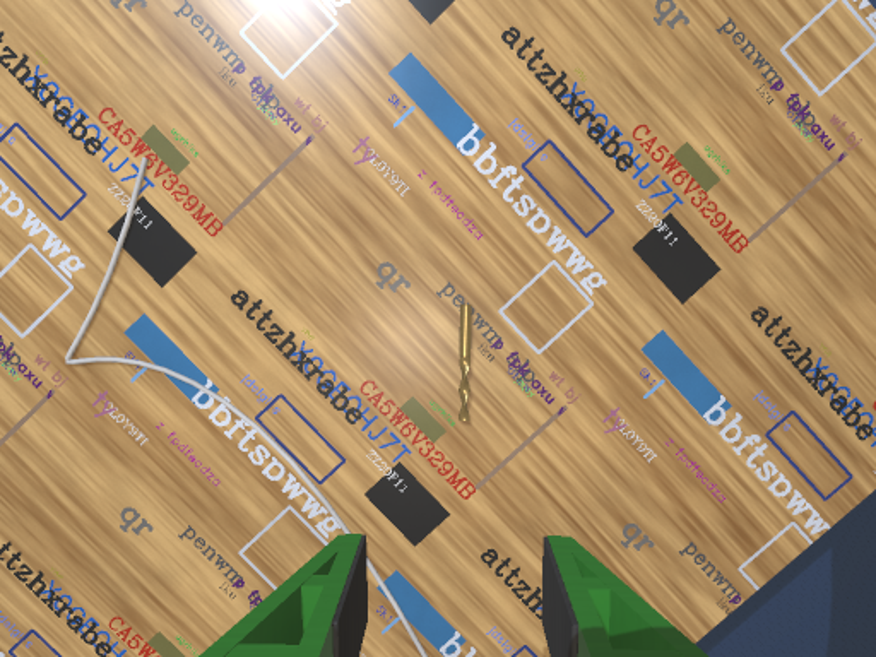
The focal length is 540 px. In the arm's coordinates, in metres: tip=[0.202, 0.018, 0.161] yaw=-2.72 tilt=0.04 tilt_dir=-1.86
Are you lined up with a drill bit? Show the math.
Drill bit: pixel (464, 358)
Where the gripper would land: (444, 379)
Error right in the picture ≈ 0.013 m
Error up in the picture ≈ 0.014 m
Picture right, in the arm's axes = (cos(yaw), sin(yaw)) = (cos(-2.72), sin(-2.72)) = (-0.912, -0.409)
Picture up, in the arm's axes = (-sin(yaw), cos(yaw)) = (0.409, -0.912)
Move = error right × picture right + error up × picture up = 0.013 × (-0.912, -0.409) + 0.014 × (0.409, -0.912) = (-0.006, -0.018) m
New position = tip + move = (0.202, 0.018) + (-0.006, -0.018) = (0.196, 0.000) m
Length of the move = √((-0.006)² + (-0.018)²) = 0.019 m
Lined up (within 0.02 m)? 0.019 < 0.02, so yes
